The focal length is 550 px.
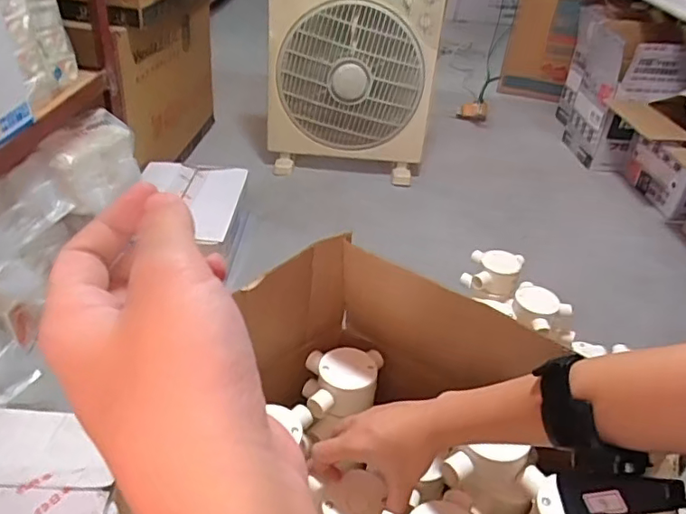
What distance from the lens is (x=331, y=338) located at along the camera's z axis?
2.256 feet

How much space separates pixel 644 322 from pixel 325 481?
79.8 cm

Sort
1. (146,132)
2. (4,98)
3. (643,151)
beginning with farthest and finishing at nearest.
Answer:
(643,151) > (146,132) > (4,98)

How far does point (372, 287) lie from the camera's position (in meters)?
0.582

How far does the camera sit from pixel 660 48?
1.217 meters

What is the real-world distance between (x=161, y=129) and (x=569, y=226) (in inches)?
36.09

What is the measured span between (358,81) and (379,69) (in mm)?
52

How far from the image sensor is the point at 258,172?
4.139 ft

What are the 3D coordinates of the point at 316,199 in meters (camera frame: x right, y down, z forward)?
(-0.061, -0.135, 1.284)

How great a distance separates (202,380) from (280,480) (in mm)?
30

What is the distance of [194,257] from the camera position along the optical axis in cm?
15.2

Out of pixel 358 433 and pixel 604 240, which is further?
pixel 604 240

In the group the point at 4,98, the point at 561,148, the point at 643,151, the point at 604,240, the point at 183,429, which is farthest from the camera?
the point at 561,148

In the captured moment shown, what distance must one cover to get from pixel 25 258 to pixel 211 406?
0.770 metres

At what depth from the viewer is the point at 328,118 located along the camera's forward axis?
1257mm

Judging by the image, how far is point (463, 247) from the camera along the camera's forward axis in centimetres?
122.8

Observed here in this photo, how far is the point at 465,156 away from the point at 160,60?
2.672 ft

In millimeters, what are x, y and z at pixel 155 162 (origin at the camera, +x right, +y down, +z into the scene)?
(-363, -184, 1063)

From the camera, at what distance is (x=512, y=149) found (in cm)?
151.5

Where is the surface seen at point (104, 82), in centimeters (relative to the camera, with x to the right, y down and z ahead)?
(-36.4, -26.6, 83.6)

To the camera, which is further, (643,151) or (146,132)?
(643,151)

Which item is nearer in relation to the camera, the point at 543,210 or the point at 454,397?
the point at 454,397

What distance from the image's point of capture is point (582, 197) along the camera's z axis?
137.0cm
